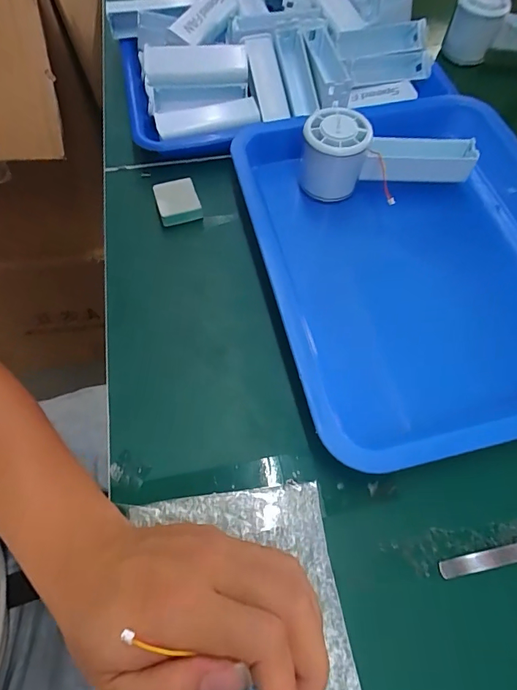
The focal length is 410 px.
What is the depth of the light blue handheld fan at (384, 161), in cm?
36.9
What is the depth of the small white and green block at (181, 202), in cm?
37.4
